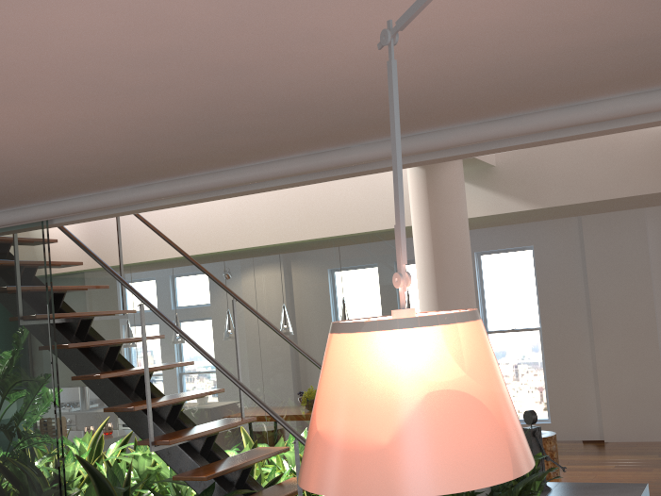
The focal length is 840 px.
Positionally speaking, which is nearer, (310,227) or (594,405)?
(310,227)

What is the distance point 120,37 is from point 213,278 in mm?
3061

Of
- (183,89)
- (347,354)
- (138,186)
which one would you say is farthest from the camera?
(138,186)

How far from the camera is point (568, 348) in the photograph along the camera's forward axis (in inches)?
385

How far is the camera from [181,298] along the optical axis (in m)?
6.70

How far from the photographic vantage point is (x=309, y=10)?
1.75m

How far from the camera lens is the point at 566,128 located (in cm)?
296

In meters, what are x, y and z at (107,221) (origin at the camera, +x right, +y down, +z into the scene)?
(-1.83, -0.22, 6.89)

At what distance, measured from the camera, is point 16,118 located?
2397 mm

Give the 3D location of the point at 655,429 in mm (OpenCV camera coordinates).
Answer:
(3614, 2017, 9198)

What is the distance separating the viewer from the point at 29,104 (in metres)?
2.27

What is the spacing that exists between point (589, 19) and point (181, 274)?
5141mm

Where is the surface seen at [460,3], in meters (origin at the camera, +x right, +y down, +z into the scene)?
(0.28, -0.52, 1.78)

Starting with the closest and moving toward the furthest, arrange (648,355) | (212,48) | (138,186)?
(212,48)
(138,186)
(648,355)

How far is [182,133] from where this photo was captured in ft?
9.03

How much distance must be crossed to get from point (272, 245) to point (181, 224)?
803 mm

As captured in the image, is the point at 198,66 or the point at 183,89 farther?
the point at 183,89

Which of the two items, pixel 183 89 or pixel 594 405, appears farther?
pixel 594 405

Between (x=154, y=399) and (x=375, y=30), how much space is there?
119 inches

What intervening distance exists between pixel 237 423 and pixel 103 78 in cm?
274

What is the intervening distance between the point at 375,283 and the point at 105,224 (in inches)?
95.3

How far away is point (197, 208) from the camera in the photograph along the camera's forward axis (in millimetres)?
6474

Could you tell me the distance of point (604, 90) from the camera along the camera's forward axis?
104 inches
